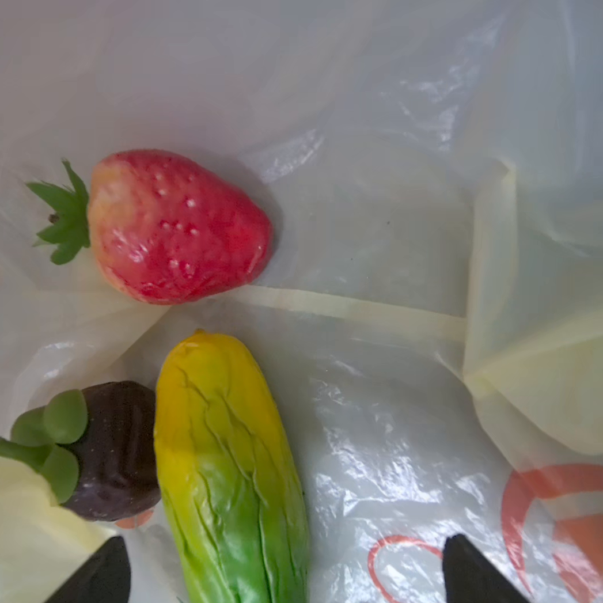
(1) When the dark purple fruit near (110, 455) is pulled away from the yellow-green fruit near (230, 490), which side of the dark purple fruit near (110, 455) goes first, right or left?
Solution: Left
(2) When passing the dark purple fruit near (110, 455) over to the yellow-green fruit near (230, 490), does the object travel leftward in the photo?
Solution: No
